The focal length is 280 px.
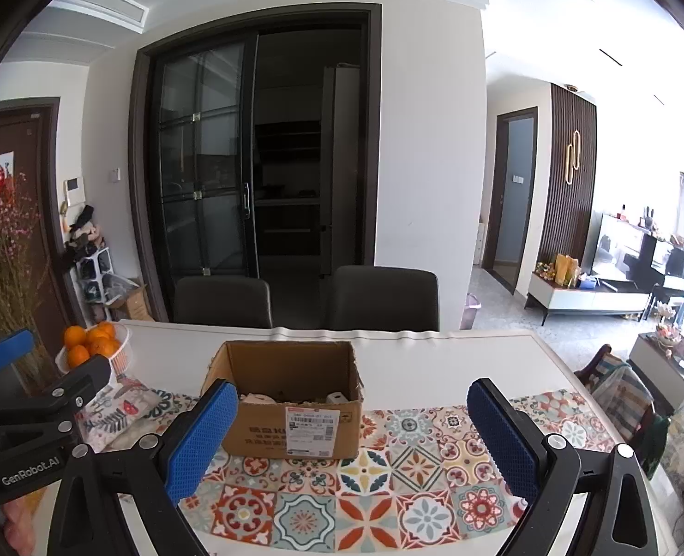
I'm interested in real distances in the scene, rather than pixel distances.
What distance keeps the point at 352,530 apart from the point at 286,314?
2.104m

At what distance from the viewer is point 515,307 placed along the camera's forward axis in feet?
8.335

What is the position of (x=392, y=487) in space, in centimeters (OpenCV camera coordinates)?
(7.7, 32.9, 35.5)

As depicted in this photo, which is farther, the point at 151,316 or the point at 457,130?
the point at 151,316

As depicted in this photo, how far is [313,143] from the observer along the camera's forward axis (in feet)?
10.668

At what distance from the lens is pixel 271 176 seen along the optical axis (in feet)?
11.265

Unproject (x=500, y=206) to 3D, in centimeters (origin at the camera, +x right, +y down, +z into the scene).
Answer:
(209.6, -98.8, 330.4)

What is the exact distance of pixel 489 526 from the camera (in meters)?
0.259

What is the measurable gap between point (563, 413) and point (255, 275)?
5.607 ft

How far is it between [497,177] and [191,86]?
3527mm

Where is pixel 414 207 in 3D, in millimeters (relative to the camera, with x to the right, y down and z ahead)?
(388, -387, 1480)

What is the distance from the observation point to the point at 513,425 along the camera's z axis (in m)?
0.071

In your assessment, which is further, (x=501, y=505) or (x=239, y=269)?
(x=239, y=269)

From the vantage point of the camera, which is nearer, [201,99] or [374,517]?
[374,517]

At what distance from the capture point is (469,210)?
1477 mm

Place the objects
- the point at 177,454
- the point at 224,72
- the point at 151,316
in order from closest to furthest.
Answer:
the point at 177,454 → the point at 224,72 → the point at 151,316

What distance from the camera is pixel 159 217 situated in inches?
63.10

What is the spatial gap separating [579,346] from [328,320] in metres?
2.356

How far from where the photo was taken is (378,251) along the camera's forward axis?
1571 mm

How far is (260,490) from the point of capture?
0.344m

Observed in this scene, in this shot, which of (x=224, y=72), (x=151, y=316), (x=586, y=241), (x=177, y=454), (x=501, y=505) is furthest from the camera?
(x=586, y=241)

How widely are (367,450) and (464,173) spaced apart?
1458 mm

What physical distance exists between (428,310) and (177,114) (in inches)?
71.71
